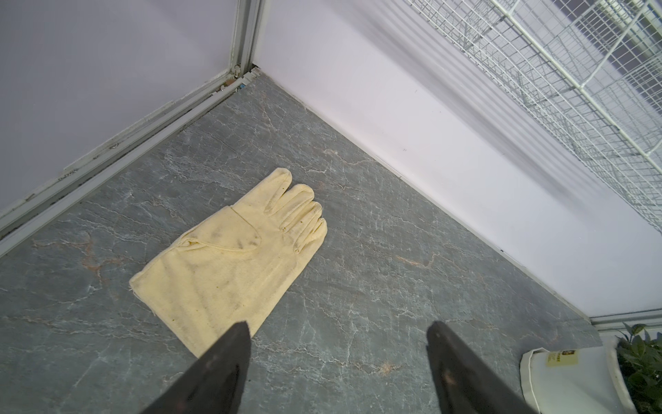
the cream glove lateral side = Left.
